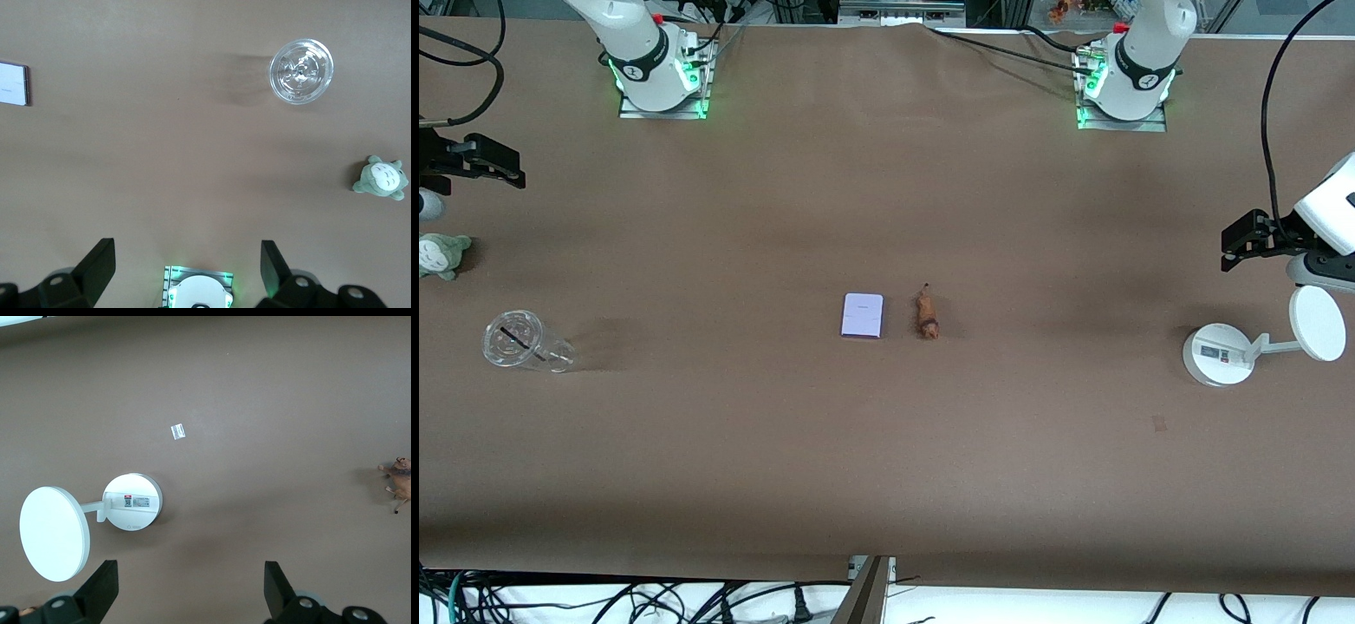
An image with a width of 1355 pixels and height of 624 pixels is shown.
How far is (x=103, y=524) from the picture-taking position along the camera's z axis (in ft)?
1.794

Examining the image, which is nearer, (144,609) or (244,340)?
(244,340)

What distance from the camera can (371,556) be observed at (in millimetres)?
548

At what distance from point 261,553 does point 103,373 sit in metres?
0.519

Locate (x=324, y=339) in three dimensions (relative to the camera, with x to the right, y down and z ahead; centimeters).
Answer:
(24.8, -28.2, 52.1)

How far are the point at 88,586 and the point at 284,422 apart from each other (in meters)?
0.497

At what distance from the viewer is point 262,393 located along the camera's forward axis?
529mm

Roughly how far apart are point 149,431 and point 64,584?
0.395 m

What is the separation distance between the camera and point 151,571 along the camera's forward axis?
1.813ft

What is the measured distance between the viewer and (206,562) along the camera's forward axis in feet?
1.806

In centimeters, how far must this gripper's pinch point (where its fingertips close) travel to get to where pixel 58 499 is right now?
22.1

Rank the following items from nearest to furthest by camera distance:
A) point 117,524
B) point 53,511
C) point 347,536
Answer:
point 53,511 → point 117,524 → point 347,536

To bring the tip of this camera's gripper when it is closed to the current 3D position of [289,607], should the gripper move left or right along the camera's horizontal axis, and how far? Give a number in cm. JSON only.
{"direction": "right", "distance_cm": 4.5}

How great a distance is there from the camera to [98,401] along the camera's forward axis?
531 millimetres

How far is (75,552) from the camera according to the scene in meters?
0.298

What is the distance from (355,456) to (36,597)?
2.541 feet

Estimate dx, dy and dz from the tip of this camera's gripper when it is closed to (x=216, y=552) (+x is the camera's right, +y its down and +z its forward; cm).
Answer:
(2.9, 11.2, 38.5)

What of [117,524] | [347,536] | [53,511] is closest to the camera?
[53,511]

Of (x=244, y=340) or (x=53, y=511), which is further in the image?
(x=244, y=340)

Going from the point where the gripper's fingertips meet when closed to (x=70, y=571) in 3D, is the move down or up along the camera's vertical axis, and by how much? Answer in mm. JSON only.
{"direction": "down", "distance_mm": 58}

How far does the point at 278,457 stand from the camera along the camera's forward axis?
1.760ft

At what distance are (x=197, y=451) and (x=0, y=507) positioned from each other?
452 millimetres

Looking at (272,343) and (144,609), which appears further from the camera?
(144,609)

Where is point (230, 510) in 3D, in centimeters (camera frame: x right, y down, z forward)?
(5.0, 8.3, 54.4)

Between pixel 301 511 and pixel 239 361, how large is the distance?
0.349 meters

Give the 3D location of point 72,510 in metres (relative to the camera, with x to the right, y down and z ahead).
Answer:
(-0.161, 0.045, 0.296)

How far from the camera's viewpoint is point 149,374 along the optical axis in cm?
52.7
